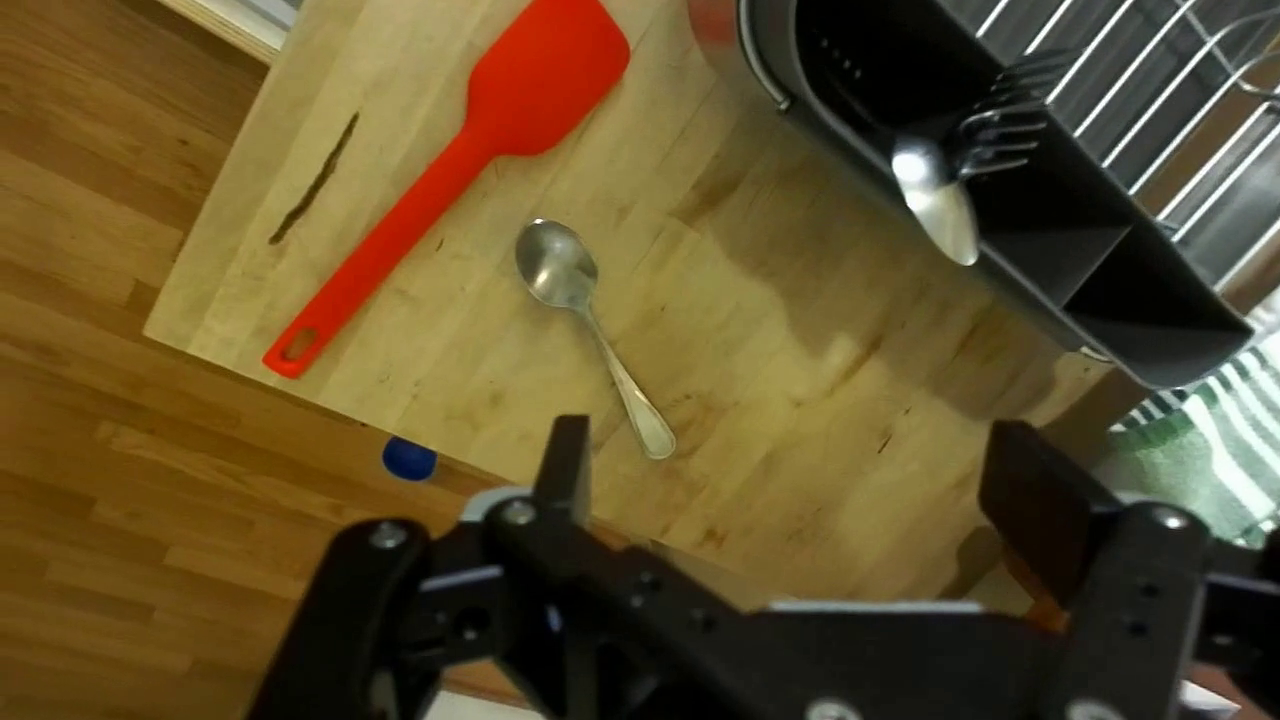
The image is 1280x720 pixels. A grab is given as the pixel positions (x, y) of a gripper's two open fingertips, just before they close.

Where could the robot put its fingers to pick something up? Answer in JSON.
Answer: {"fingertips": [[509, 301], [613, 244]]}

